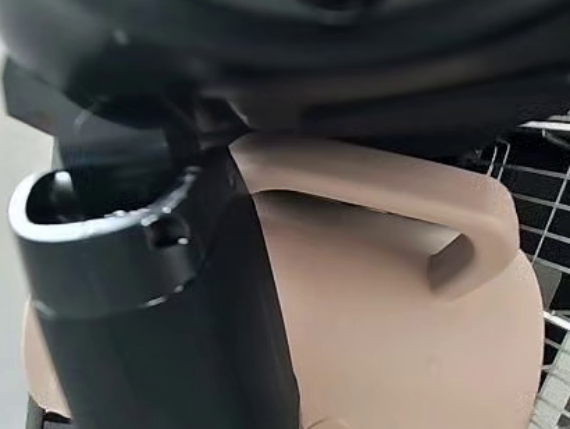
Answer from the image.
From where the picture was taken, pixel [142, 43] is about 5.3 centimetres away.
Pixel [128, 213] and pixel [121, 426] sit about 3.1 centimetres from each other.
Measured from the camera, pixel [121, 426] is 5.9 centimetres away.
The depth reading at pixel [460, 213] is 8.3 centimetres.
